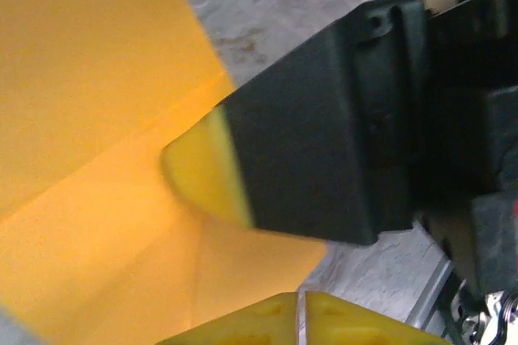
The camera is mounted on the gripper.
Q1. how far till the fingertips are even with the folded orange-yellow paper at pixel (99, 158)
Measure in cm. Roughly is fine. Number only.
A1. 3

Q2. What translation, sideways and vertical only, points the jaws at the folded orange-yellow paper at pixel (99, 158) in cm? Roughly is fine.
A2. left by 6 and up by 3

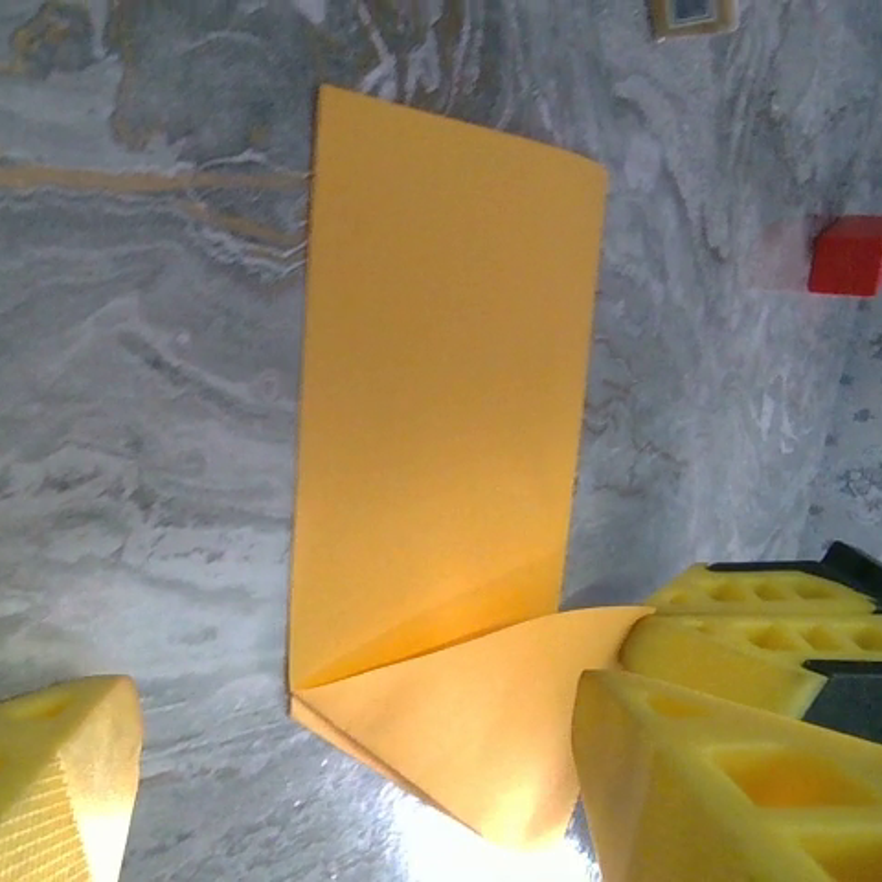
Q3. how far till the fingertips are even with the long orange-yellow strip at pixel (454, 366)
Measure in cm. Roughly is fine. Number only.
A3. 7

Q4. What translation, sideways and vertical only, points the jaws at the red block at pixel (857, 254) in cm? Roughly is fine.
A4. right by 25 and up by 0

